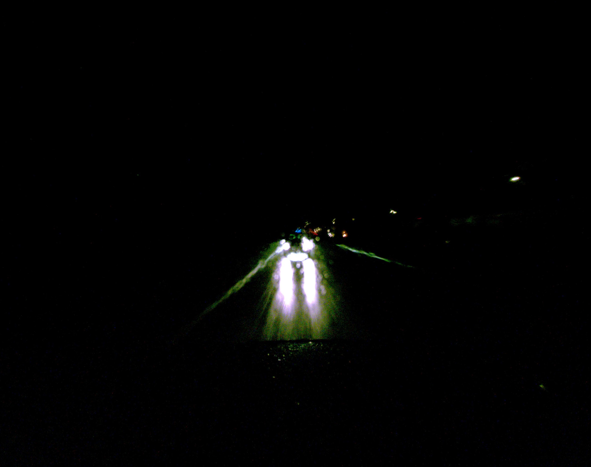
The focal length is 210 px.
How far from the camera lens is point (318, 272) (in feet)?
28.6

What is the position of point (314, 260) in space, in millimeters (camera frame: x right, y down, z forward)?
(1088, 1475, 12527)

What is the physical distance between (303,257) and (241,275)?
5.81 metres

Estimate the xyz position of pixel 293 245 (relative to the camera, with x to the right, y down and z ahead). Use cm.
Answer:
(-18, 59, 1294)

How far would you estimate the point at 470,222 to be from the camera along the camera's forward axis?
20.2m

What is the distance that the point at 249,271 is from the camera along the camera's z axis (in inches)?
335

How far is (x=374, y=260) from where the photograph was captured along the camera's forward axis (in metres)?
12.1

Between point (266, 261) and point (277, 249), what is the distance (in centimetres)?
747

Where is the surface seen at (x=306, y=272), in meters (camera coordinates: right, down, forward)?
(0.43, 1.58, 8.88)

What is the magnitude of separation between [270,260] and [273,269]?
3175 mm

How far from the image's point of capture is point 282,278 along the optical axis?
767 centimetres

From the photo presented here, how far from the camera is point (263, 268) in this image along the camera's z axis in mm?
10016

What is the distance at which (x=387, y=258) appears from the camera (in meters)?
12.0

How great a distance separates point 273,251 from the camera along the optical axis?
17.0m

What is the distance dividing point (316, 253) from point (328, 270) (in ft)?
23.7

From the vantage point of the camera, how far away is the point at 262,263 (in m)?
11.0
